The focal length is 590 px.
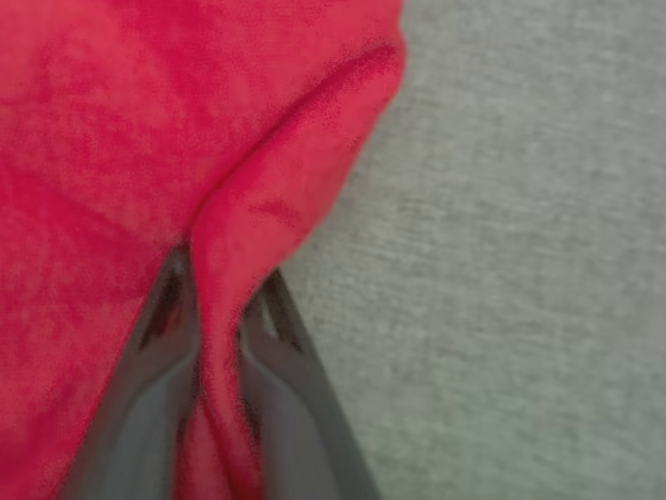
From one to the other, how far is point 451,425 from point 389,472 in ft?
0.041

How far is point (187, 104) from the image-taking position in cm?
9.8

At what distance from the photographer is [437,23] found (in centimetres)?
11.5

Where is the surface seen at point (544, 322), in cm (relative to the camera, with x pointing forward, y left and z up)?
(10.5, -3.5, -1.2)

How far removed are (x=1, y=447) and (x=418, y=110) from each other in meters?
0.092

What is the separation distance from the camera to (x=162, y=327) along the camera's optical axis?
0.084 meters

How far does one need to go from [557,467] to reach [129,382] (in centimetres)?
7.0

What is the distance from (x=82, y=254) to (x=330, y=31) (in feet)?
0.189

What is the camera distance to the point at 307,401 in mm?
71

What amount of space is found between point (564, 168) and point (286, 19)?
0.185ft

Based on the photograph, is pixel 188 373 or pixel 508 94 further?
pixel 508 94

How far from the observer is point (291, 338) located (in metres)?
0.083

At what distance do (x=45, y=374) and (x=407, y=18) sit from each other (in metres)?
0.092

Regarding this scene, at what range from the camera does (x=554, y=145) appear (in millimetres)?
113

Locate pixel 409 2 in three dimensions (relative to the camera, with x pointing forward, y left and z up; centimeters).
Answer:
(11.5, -1.5, 4.8)

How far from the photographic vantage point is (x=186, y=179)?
3.80 inches

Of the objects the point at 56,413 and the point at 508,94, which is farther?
the point at 508,94

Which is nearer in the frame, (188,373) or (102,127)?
(188,373)

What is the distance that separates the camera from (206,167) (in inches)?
3.83

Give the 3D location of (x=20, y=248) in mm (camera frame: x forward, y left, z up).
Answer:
(91, 52, 0)

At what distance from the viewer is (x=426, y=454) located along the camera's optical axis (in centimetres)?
9.8
